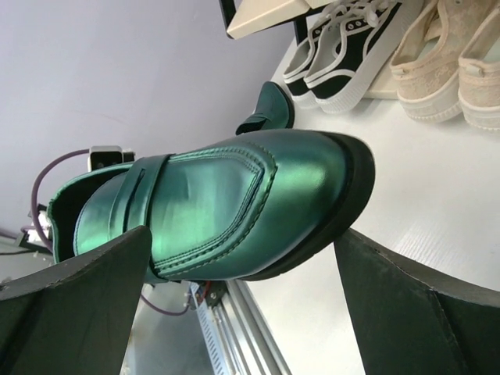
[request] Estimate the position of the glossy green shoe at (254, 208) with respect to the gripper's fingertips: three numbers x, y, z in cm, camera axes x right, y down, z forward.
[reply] [0.6, -1.1, -0.8]
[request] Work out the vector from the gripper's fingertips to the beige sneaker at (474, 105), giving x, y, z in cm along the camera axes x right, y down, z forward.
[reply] [22.2, -10.3, 14.5]
